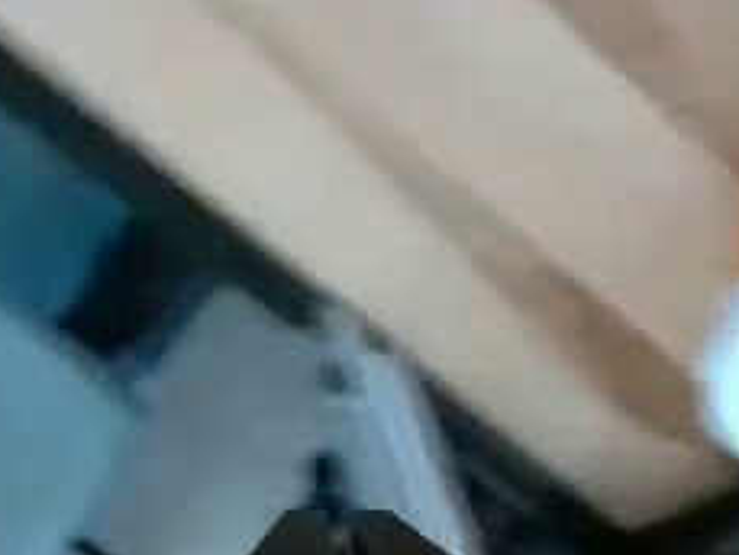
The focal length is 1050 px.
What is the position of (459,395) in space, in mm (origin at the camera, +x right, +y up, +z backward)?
(24, -33, -296)

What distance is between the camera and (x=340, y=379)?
289mm

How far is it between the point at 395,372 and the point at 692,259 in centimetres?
7.8

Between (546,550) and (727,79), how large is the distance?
0.13 metres

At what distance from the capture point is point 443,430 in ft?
0.93

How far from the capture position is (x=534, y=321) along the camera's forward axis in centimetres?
27.2

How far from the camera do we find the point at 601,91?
0.752 feet

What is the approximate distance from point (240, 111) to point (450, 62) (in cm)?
5.5

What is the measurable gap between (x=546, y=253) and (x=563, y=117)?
3.6 centimetres

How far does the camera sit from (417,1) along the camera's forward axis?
0.755ft

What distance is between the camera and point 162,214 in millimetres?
284

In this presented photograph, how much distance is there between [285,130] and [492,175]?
0.169 feet

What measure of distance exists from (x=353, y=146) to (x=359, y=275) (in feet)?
0.13

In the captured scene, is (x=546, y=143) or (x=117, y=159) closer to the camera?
(x=546, y=143)

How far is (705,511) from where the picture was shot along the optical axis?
11.34 inches

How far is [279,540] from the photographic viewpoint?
0.09 meters

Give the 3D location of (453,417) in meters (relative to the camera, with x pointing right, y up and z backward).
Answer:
(0.022, -0.039, -0.288)

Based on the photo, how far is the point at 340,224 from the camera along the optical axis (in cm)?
27.3

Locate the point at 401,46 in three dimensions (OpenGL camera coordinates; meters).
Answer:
(0.006, 0.050, -0.237)
